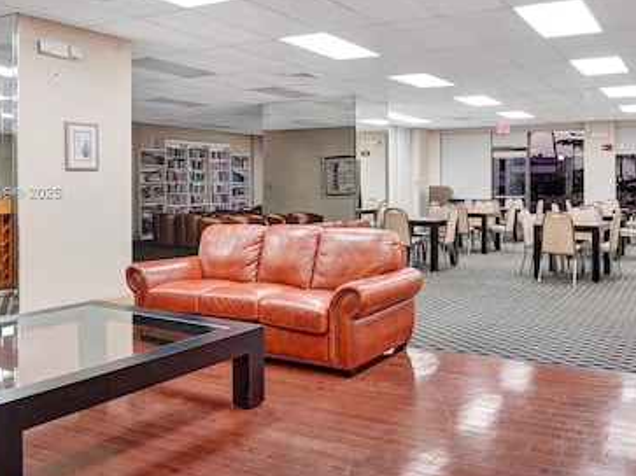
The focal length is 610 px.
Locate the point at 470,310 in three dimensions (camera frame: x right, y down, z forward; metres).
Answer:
(1.50, 0.71, 5.91)

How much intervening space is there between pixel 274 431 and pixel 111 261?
388cm

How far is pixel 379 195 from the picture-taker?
46.7 ft

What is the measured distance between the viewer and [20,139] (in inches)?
222

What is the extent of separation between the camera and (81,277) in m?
6.20

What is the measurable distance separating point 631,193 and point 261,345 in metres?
12.3

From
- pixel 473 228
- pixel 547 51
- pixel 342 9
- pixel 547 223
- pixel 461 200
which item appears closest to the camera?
pixel 342 9

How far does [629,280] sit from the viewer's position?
24.7 ft

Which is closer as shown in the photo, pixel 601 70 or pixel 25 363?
pixel 25 363

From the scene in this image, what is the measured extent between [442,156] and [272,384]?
1292 centimetres

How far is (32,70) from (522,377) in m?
4.84

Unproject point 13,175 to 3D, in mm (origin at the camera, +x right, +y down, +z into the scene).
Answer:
(-2641, -564, 5735)

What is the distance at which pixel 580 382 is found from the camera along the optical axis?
142 inches

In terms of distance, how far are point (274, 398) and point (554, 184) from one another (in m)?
12.5

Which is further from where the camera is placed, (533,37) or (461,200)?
(461,200)

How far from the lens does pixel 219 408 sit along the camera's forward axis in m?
3.47

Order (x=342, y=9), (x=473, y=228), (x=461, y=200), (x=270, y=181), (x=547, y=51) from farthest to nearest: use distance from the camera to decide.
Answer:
(x=461, y=200) → (x=270, y=181) → (x=473, y=228) → (x=547, y=51) → (x=342, y=9)

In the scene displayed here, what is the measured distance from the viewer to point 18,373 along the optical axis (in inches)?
110

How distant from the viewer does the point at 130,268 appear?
16.3 feet

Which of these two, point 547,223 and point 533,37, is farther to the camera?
point 547,223

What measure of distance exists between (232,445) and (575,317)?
3.71 meters

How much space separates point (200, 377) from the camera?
4.04 meters

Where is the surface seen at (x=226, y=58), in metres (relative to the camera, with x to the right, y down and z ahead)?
(-1.03, -2.07, 7.09)
